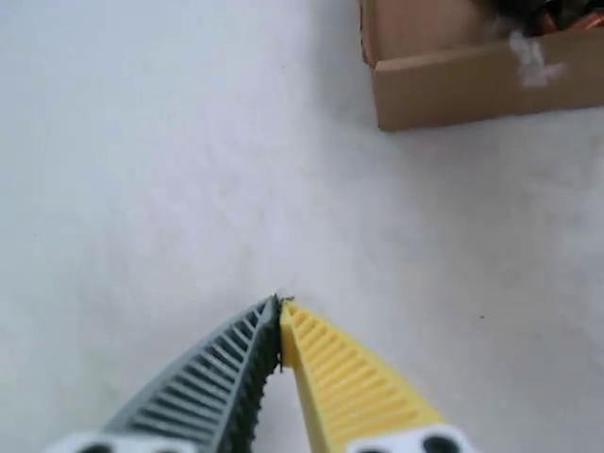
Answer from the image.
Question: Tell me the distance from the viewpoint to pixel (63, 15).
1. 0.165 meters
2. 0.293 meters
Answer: 2

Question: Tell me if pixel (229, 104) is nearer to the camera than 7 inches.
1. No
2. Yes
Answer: 1

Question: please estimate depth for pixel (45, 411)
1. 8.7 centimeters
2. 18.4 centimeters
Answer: 2

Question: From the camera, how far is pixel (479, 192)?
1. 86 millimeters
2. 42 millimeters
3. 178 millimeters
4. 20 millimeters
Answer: 3

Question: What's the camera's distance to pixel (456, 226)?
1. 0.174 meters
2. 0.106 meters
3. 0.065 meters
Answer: 1

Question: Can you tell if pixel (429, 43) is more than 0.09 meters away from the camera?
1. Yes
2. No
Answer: 1

